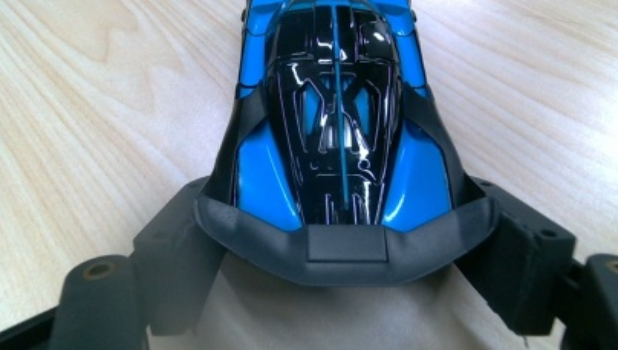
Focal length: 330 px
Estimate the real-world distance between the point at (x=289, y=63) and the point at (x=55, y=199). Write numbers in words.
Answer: nine centimetres
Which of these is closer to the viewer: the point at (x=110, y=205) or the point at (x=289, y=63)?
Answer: the point at (x=289, y=63)
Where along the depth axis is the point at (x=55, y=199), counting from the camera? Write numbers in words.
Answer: eleven centimetres
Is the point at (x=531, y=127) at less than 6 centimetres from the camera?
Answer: no
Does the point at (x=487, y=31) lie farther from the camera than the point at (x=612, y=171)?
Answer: yes
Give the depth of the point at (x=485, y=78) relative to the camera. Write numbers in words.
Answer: fourteen centimetres
